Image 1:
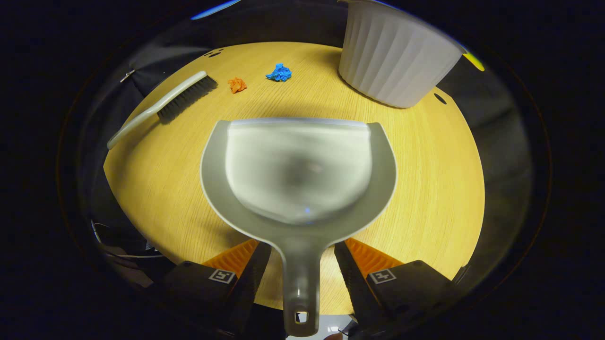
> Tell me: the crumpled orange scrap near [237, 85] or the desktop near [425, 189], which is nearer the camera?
desktop
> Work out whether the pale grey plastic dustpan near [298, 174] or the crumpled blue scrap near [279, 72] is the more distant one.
crumpled blue scrap
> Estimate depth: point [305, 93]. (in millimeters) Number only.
218
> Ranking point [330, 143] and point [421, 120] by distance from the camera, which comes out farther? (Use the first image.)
point [421, 120]
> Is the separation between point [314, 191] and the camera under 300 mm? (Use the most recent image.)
Yes
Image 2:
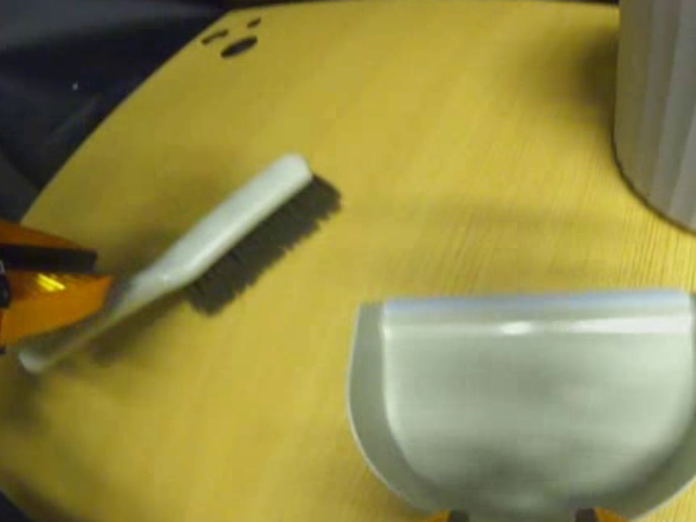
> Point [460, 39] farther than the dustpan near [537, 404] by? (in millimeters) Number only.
254
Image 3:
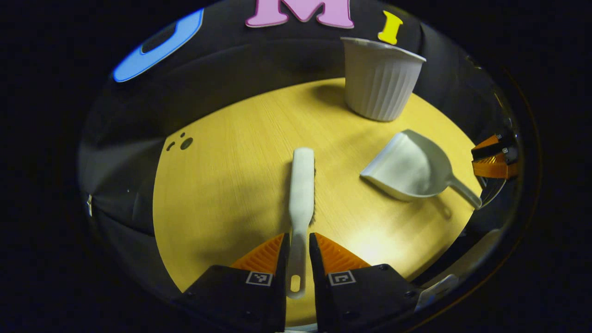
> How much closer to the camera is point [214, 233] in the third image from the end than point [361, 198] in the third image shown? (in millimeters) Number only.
38
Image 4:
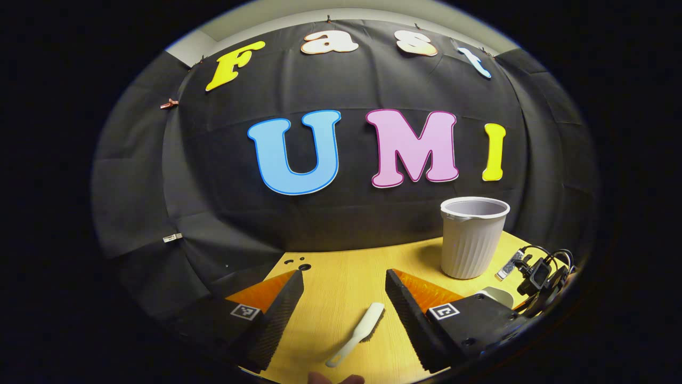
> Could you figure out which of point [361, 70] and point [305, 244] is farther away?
point [305, 244]
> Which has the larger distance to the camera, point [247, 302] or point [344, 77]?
point [344, 77]
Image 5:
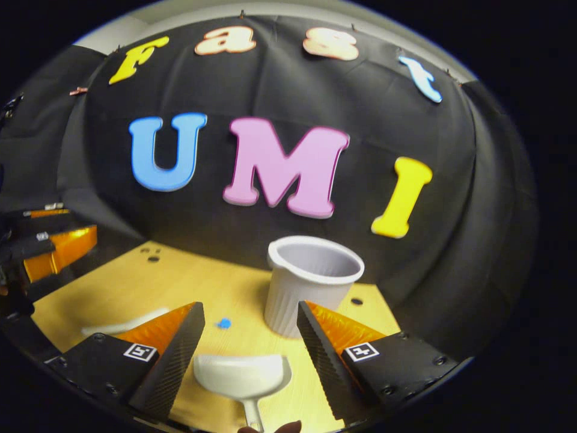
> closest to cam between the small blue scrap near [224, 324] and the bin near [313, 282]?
bin
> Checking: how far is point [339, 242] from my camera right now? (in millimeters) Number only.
630
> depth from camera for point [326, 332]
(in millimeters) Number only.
96
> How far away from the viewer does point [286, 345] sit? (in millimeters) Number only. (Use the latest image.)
384
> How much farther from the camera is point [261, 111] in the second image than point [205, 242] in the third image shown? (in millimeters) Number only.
330
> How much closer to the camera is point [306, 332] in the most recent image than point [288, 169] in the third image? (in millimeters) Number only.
103
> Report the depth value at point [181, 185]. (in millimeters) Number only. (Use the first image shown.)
163
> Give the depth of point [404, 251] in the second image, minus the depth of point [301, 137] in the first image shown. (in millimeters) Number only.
163
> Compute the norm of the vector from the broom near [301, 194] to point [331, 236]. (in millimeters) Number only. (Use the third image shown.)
80
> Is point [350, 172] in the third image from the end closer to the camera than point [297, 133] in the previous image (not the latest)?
Yes
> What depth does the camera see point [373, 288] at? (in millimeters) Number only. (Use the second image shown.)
322
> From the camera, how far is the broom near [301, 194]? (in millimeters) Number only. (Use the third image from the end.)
149
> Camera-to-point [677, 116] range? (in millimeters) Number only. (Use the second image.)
212
